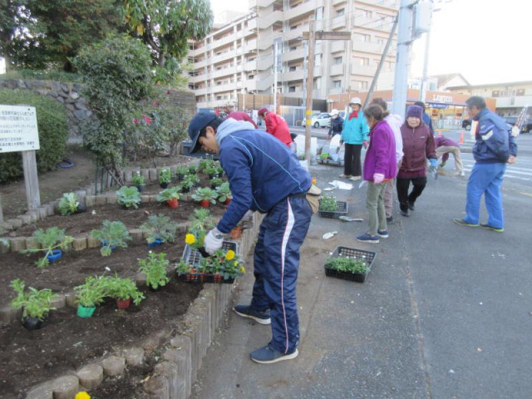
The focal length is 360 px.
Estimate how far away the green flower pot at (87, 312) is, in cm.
237.3
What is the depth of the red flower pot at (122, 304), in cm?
249.8
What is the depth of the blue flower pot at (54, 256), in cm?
331.4
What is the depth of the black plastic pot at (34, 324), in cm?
223.2
